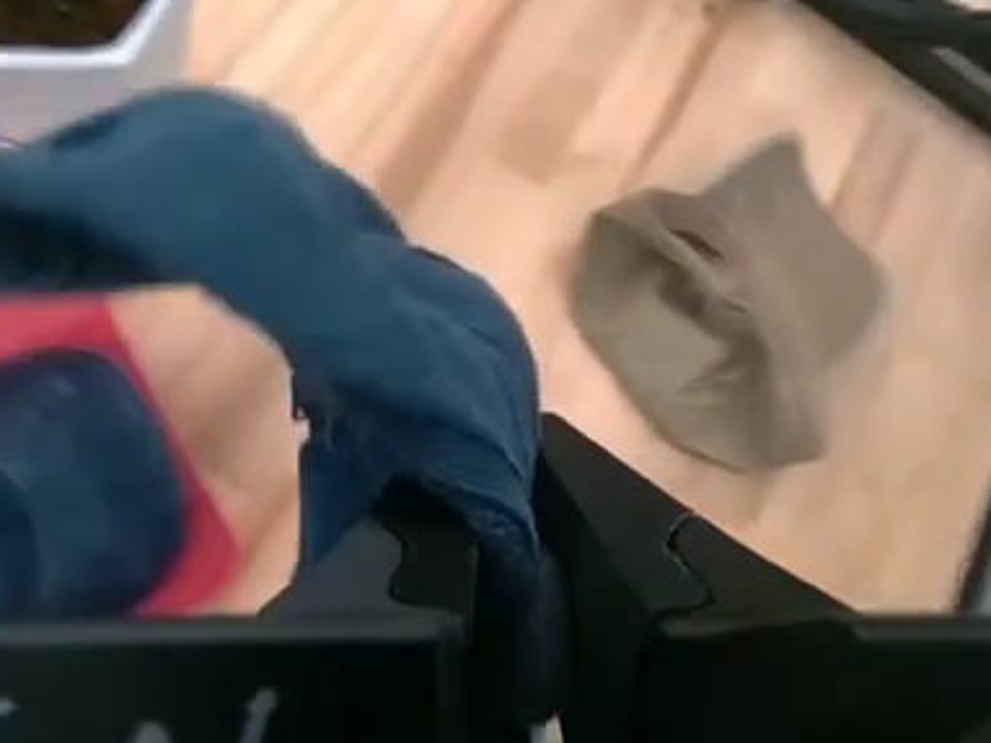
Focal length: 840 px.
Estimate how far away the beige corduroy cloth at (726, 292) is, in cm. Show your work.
True span: about 20.0 cm
Edge pixels: (658, 190), (824, 441)
Span in the image = sqrt((824 - 658)^2 + (441 - 190)^2) = 301 px
Distance from the camera = focal length * true span / span in the image = 840 * 20.0 / 301 = 55.8 cm
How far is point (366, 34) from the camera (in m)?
0.567
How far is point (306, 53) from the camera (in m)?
0.554
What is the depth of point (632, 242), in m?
0.561
